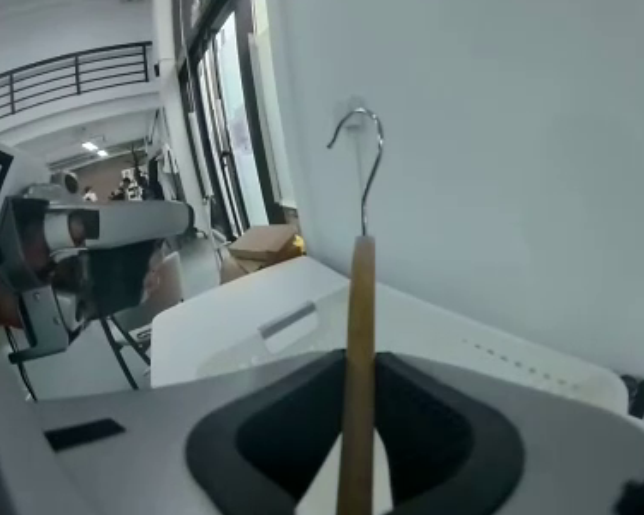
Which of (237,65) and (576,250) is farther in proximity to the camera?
(237,65)

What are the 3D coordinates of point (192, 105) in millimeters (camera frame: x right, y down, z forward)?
(-1793, -1956, 2988)

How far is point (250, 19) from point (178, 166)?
8.743 ft

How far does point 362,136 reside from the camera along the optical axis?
2.217 feet

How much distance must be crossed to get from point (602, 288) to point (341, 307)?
49.9 centimetres

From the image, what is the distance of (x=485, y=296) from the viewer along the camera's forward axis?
0.558 m

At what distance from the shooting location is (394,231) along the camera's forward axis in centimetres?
72.3

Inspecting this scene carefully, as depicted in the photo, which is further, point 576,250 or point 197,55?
point 197,55

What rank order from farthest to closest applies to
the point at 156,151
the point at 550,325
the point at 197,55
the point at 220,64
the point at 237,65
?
the point at 156,151 > the point at 197,55 > the point at 220,64 > the point at 237,65 > the point at 550,325

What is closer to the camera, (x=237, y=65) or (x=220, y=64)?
(x=237, y=65)

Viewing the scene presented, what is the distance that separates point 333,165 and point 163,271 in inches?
39.52

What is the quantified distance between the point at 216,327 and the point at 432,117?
0.778 metres

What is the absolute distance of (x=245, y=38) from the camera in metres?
1.491

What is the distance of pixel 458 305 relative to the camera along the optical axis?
2.090 feet

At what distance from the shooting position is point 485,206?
47.3 centimetres

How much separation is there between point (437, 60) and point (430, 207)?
0.345 meters

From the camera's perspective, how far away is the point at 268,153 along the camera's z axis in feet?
6.143

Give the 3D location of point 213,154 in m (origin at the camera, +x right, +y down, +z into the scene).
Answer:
(-1.293, -1.155, 2.808)

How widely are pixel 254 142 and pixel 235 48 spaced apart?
2.714 feet

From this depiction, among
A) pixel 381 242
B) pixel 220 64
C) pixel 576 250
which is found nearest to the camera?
pixel 576 250

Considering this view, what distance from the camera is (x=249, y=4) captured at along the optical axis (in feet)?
4.504

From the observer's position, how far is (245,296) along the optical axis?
0.858 metres

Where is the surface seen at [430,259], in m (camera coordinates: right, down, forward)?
(0.290, 0.009, 0.655)
